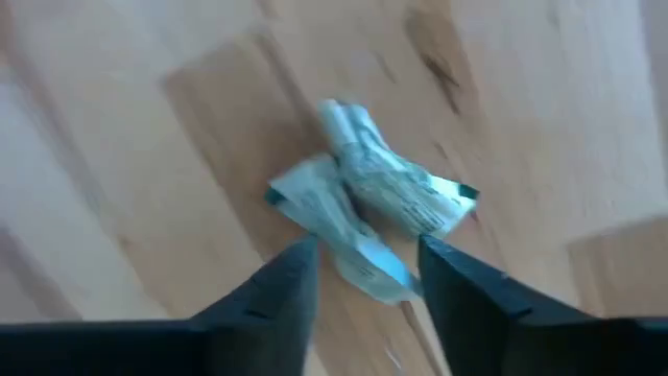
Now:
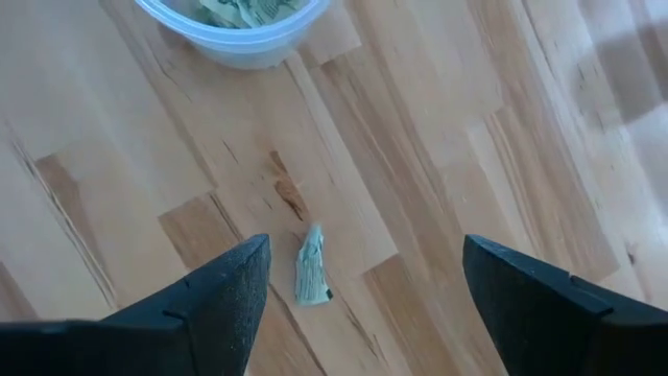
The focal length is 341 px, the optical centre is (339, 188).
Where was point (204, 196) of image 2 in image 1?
[247, 42]
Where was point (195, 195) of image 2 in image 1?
[229, 38]
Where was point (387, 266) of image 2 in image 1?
[635, 238]
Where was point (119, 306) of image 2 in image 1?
[119, 235]
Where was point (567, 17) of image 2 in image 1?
out of view
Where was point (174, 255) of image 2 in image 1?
[197, 161]
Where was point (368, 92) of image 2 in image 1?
out of view
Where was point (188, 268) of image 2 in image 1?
[222, 189]
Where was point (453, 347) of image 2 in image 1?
out of view
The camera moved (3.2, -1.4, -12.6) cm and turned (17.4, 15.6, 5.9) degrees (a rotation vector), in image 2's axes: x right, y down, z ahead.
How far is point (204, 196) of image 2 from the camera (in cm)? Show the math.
Same point in image 1: (247, 42)
Lens distortion: small
Without the rotation = (247, 42) rotated by (-17.4, -15.6, -5.9) degrees = (138, 159)
Disparity in x = 138 − 204 = -66 px
Pixels from centre = 138 − 339 = -201 px
Depth = (focal length × move right − pixels from centre × move ahead) / disparity = (341 × 3.2 − (-201) × (-12.6)) / (-66) = (1091.2 − 2532.6) / (-66) = -1441.4 / (-66) = 21.8 cm
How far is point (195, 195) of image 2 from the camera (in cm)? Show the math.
Same point in image 1: (229, 38)
Lens distortion: small
Without the rotation = (229, 38) rotated by (-17.4, -15.6, -5.9) degrees = (117, 156)
Disparity in x = 117 − 195 = -78 px
Pixels from centre = 117 − 339 = -222 px
Depth = (focal length × move right − pixels from centre × move ahead) / disparity = (341 × 3.2 − (-222) × (-12.6)) / (-78) = (1091.2 − 2797.2) / (-78) = -1706 / (-78) = 21.9 cm
